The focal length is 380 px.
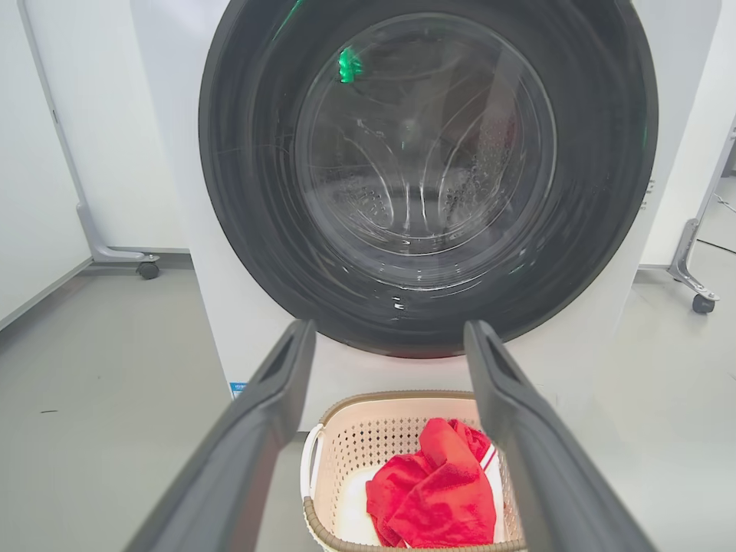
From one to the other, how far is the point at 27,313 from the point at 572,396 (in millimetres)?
1328

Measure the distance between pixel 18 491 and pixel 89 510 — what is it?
135 mm

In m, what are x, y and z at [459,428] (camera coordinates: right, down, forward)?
(0.122, 0.204, 0.501)

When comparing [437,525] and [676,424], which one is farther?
[676,424]

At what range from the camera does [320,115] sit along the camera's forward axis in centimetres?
41.4

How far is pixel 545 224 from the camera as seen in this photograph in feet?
1.368

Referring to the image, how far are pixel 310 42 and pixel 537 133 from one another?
253mm

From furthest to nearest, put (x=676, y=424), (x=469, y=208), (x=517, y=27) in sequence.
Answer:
(x=676, y=424) > (x=469, y=208) > (x=517, y=27)

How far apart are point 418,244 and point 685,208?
0.944 m

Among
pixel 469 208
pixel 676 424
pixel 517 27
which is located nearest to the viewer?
pixel 517 27

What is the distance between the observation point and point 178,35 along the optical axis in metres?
0.376

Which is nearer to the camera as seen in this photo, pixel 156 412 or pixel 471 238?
pixel 471 238

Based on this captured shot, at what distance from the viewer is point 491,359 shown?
0.086 meters

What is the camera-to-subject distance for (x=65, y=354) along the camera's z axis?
35.03 inches

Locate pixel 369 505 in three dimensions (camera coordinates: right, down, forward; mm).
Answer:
(2, 306, 508)

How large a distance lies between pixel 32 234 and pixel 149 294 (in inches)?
11.93

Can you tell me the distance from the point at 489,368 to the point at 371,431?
0.516 metres

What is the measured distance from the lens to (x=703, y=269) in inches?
46.96

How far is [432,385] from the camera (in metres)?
0.557

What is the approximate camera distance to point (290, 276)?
0.462 meters

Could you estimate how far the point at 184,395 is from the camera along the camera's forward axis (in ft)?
2.480

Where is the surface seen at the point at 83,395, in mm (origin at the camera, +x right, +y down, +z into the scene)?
(-550, 233, 764)
